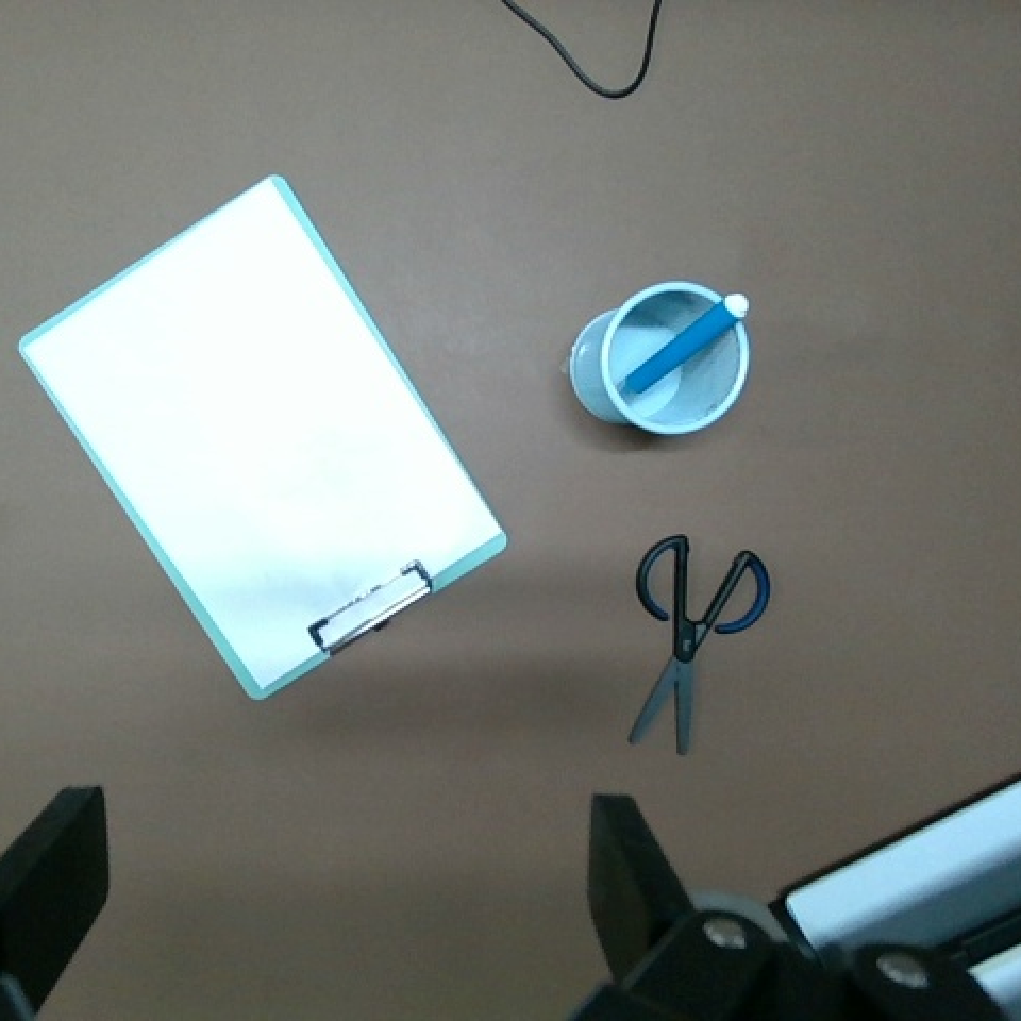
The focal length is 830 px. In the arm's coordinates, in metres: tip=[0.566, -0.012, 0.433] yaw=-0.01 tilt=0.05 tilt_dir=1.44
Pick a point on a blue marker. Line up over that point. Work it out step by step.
Blue marker: pixel (728, 309)
Spot straight below the gripper: (385, 557)
Gap right in the image ≈ 0.200 m
Gap up in the image ≈ 0.153 m
Image right, in the arm's axes = (cos(yaw), sin(yaw)) = (cos(-0.01), sin(-0.01)) = (1.000, -0.010)
Image up, in the arm's axes = (-sin(yaw), cos(yaw)) = (0.010, 1.000)
Move = gap right · image right + gap up · image up = 0.200 · (1.000, -0.010) + 0.153 · (0.010, 1.000) = (0.202, 0.151) m
New position = tip + move = (0.566, -0.012) + (0.202, 0.151) = (0.768, 0.139) m
Length of the move = √(0.202² + 0.151²) = 0.252 m
Lined up before moving (within 0.02 m)? 0.252 ≥ 0.02, so no
